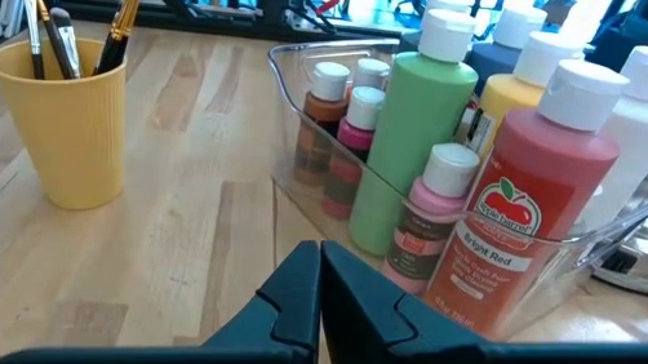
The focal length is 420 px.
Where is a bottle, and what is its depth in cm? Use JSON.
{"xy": [433, 81], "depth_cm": 22.8}
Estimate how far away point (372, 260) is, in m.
0.303
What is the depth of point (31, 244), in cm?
28.1
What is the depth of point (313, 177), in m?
0.328
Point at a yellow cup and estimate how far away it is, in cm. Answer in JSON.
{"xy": [67, 111], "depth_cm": 25.8}
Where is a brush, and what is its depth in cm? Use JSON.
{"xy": [60, 14], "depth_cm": 29.4}
